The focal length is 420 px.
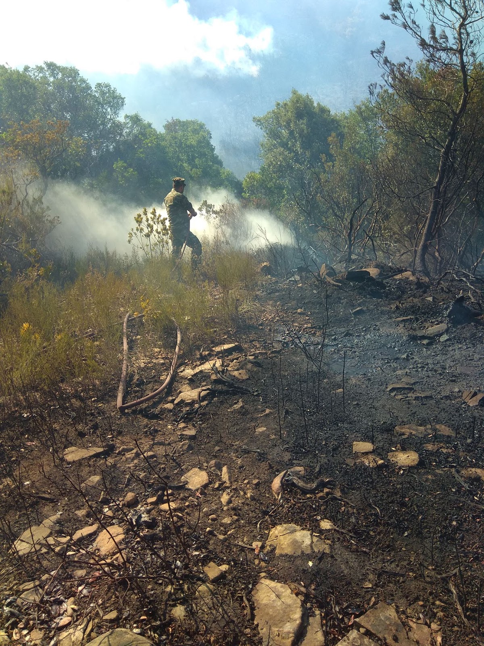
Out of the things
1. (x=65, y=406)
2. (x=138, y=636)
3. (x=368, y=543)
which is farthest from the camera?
(x=65, y=406)

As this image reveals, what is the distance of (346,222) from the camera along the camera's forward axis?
10008 millimetres

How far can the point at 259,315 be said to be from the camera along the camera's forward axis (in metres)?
6.19

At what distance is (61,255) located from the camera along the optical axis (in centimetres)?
971

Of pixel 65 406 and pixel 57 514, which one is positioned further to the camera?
pixel 65 406

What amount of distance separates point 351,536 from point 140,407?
6.96 ft

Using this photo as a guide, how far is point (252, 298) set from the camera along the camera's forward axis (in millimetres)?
7012

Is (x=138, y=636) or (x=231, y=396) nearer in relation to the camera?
(x=138, y=636)

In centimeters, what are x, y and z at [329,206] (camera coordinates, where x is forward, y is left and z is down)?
(1108, -232, -308)

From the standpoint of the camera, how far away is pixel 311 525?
2.23 metres

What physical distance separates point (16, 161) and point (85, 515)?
36.1ft

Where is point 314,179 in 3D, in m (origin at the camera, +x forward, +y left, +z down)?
(13.73, -2.37, -4.71)

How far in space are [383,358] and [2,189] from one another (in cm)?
710

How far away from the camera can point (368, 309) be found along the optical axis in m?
5.80

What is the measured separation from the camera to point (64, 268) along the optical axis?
868 centimetres

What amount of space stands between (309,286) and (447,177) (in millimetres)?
2727

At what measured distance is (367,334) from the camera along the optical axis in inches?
202

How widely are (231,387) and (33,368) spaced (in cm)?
184

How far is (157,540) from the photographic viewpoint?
212 centimetres

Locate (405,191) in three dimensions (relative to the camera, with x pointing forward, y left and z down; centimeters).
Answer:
(843, -328, -263)

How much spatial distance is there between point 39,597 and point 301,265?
26.1ft

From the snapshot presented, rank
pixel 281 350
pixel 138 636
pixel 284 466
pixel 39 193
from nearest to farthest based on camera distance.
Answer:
pixel 138 636
pixel 284 466
pixel 281 350
pixel 39 193
